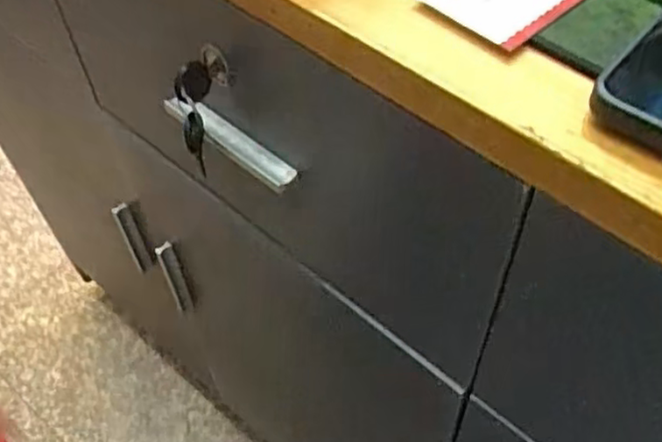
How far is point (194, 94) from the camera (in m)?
0.37
